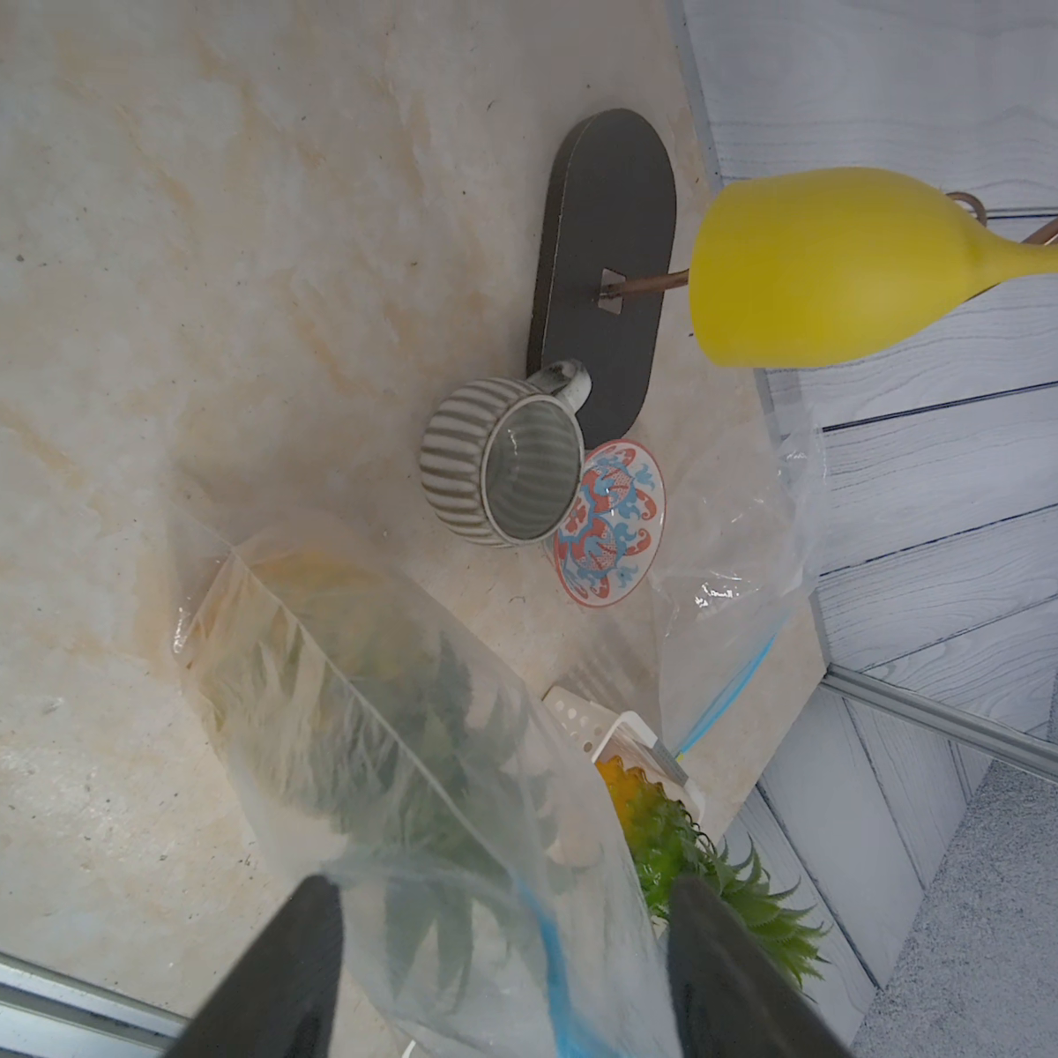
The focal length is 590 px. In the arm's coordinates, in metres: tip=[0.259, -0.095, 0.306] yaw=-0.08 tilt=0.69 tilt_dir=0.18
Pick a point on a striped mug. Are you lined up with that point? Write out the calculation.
Striped mug: pixel (480, 431)
Where the gripper would land, going straight down: (146, 528)
Offset right in the image ≈ 0.164 m
Offset up in the image ≈ 0.041 m
Image right, in the arm's axes = (cos(yaw), sin(yaw)) = (cos(-0.08), sin(-0.08)) = (0.997, -0.080)
Image up, in the arm's axes = (-sin(yaw), cos(yaw)) = (0.080, 0.997)
Move = offset right · image right + offset up · image up = 0.164 · (0.997, -0.080) + 0.041 · (0.080, 0.997) = (0.167, 0.028) m
New position = tip + move = (0.259, -0.095) + (0.167, 0.028) = (0.426, -0.067) m
Length of the move = √(0.167² + 0.028²) = 0.169 m
Lined up (within 0.02 m)? 0.169 ≥ 0.02, so no
